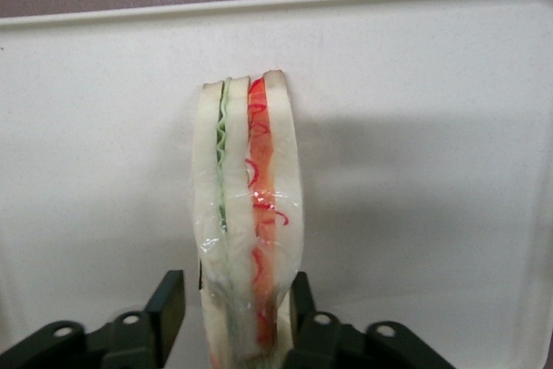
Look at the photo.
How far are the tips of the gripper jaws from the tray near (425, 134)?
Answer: 137 mm
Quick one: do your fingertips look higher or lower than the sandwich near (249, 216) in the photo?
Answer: lower
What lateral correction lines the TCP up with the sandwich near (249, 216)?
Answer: 6 mm to the right
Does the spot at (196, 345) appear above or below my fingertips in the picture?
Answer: below
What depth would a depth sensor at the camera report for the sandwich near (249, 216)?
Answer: 140 mm
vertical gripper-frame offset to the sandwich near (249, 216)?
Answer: 39 mm up
